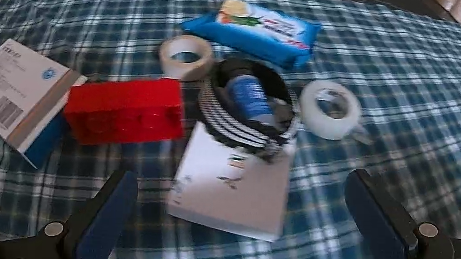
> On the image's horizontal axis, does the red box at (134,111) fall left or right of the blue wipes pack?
left
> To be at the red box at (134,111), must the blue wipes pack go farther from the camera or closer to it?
closer
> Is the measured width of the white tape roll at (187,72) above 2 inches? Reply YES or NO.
NO
